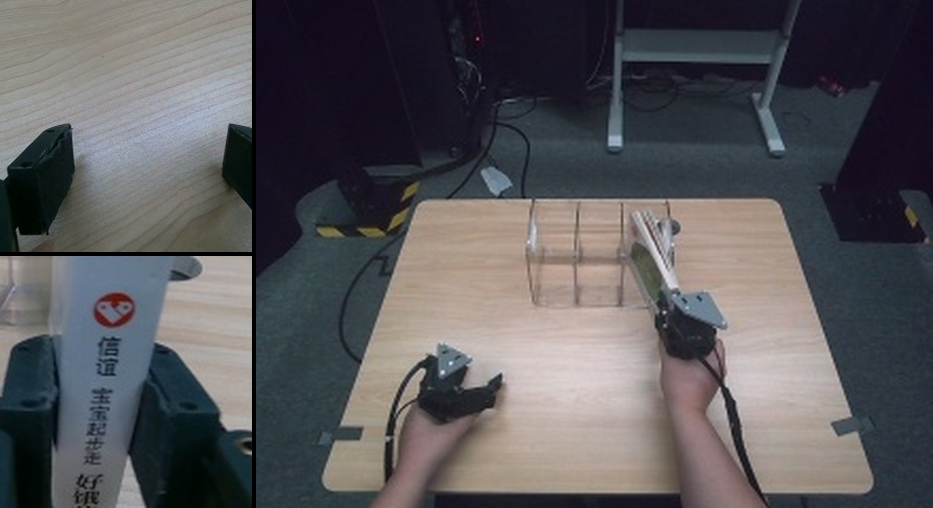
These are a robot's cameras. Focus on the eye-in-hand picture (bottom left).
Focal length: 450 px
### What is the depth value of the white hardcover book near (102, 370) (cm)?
7.7

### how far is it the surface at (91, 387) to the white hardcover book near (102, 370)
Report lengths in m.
0.004

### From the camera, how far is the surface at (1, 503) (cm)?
5.7

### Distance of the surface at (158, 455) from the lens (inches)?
3.1

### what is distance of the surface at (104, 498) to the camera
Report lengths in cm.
9.7

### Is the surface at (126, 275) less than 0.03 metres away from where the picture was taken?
no

